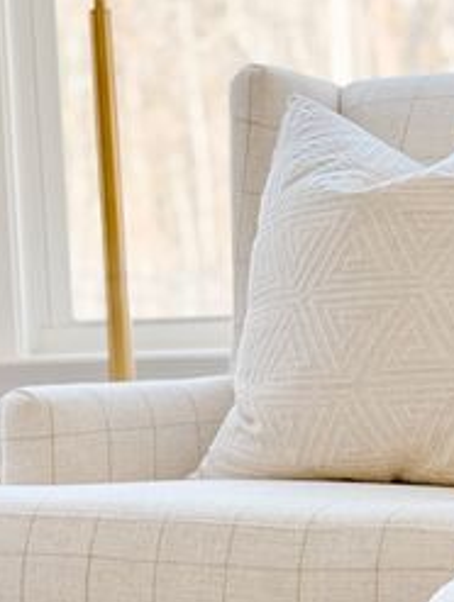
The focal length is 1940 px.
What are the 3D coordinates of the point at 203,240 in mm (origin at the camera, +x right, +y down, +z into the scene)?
(-36, -95, 3077)

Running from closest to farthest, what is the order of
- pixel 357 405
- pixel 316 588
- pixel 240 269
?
pixel 316 588
pixel 357 405
pixel 240 269

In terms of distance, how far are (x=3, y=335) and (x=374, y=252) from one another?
90 centimetres

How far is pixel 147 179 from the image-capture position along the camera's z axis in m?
3.08

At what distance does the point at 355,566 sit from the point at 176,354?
123 centimetres

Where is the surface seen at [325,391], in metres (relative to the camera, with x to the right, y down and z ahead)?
(0.11, 0.10, 2.13)

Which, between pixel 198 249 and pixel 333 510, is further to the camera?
pixel 198 249

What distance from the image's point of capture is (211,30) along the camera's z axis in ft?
10.0

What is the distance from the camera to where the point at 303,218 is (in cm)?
224

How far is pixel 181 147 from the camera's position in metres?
3.07

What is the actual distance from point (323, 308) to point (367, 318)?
6 cm

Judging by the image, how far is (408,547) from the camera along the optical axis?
1701mm

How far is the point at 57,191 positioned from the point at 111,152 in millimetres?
413

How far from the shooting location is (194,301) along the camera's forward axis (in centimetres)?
307

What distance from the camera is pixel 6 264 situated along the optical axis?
2.90m

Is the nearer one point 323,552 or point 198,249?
point 323,552

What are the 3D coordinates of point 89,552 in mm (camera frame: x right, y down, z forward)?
(-133, 241, 1862)

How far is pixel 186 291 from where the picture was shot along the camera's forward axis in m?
3.07

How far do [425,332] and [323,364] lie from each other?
125 millimetres

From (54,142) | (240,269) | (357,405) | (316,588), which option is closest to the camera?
(316,588)

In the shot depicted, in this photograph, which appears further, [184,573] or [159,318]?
[159,318]

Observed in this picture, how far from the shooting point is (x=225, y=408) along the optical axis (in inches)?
95.9

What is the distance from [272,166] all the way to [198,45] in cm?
69
